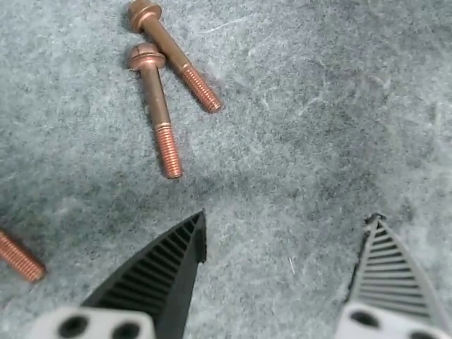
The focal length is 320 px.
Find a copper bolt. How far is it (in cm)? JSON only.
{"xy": [146, 60], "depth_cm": 17.7}
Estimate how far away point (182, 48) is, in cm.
19.2
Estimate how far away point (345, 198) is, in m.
0.183
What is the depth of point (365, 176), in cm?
18.6
